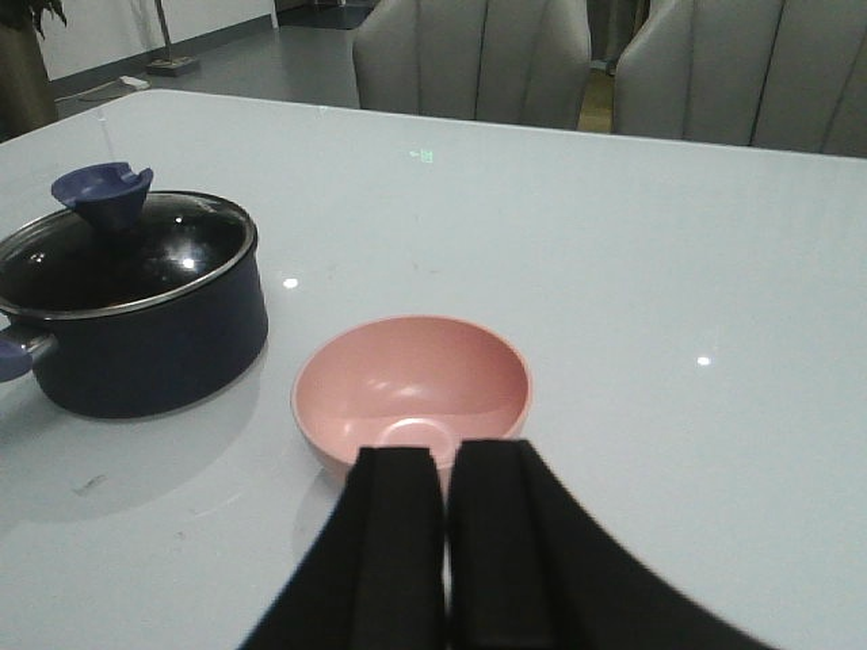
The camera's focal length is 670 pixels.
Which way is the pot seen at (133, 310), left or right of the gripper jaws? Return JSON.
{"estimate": "left"}
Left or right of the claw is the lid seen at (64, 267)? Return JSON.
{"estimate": "left"}
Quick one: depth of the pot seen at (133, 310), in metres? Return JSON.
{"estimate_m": 0.390}
